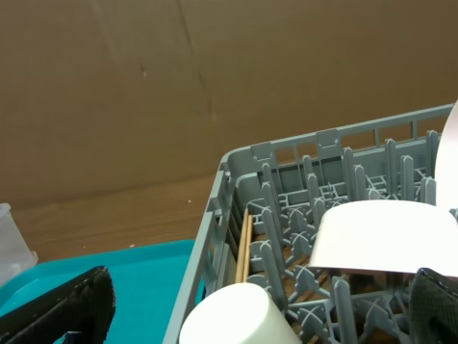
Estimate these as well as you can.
if the hand moves 60 cm straight ahead, does it still fall short of the thin wooden stick at (245, 218)
Yes or no?
no
If I wanted my jaws lined up with the thin wooden stick at (245, 218), how far would I slide sideways (cm)?
It's 2.2 cm to the left.
